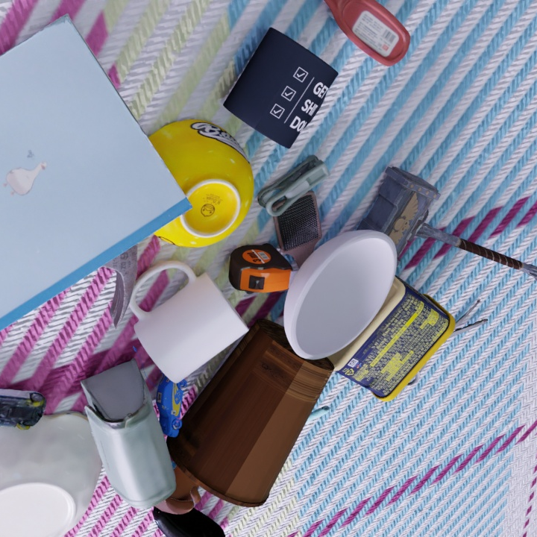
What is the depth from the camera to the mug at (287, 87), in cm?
61.3
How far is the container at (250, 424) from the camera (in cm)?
75.8
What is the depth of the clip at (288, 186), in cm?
68.3
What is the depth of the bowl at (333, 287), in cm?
70.0
